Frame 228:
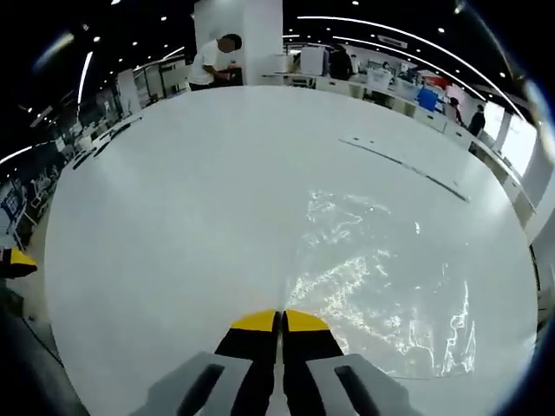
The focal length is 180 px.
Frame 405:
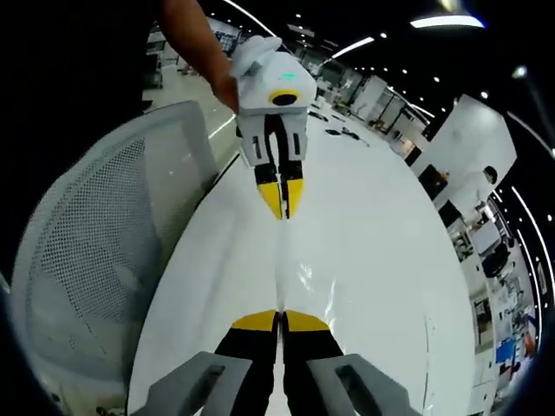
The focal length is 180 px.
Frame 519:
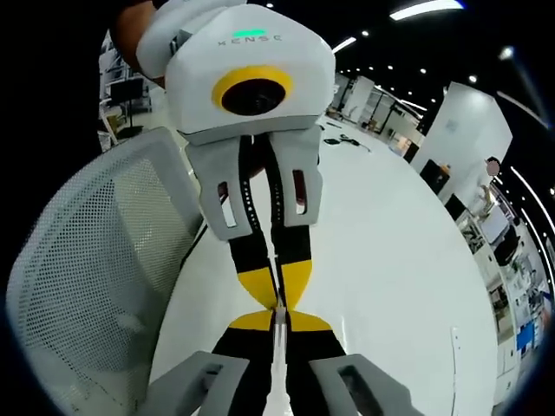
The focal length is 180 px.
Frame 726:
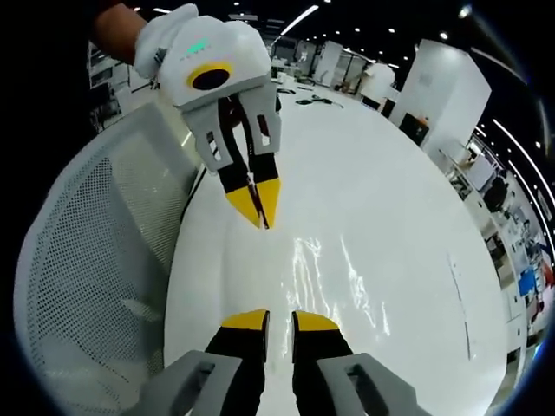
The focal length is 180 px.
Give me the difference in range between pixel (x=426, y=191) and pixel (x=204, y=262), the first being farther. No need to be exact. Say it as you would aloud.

Two hundred eighty-five millimetres

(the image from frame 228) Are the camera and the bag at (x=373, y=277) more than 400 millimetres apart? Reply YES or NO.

NO

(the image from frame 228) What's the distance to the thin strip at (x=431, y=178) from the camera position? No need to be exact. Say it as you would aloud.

Two hundred sixty millimetres

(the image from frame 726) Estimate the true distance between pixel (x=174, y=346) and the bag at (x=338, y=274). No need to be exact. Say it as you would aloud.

Two hundred thirty millimetres

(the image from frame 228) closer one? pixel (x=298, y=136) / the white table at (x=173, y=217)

The white table at (x=173, y=217)

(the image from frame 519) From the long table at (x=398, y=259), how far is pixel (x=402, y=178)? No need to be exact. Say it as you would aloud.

Six hundred seventy-nine millimetres

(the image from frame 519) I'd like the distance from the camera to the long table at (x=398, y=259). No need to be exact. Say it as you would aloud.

Three hundred fifty-three millimetres

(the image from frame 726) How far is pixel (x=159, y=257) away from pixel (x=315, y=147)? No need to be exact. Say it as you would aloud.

Four hundred thirty-four millimetres

